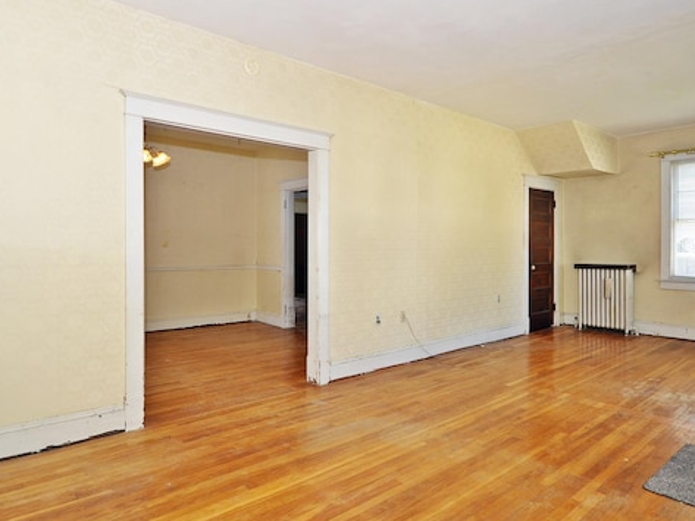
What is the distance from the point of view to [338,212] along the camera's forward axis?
4561 millimetres

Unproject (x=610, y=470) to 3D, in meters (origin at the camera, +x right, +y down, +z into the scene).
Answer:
(1.49, 1.18, 2.67)

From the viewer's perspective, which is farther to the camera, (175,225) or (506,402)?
(175,225)

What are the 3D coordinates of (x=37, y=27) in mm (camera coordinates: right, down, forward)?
(-1883, -1430, 3062)

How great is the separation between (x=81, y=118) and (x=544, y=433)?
3680mm

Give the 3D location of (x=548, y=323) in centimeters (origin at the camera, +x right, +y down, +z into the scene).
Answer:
(309, 96, 723)

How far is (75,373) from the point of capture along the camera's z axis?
10.6 feet

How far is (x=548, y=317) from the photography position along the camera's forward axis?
7.21 metres

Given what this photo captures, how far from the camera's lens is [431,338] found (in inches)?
215

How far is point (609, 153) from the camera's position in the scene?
6577mm

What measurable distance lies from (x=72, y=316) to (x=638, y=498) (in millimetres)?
3413

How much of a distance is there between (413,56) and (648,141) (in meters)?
4.39

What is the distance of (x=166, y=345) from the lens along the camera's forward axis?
615 centimetres

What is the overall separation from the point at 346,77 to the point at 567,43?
195 centimetres

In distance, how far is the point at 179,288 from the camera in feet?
24.1

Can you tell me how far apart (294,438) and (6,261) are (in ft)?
6.67

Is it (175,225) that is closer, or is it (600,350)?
(600,350)

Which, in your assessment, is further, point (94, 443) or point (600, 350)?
point (600, 350)

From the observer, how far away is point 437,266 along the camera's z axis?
551cm

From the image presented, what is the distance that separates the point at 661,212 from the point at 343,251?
4.70 m

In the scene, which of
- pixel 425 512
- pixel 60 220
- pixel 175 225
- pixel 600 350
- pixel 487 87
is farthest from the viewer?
pixel 175 225

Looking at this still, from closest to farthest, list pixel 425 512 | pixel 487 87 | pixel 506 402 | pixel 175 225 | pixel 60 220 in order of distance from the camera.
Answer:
1. pixel 425 512
2. pixel 60 220
3. pixel 506 402
4. pixel 487 87
5. pixel 175 225

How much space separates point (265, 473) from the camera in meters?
2.75
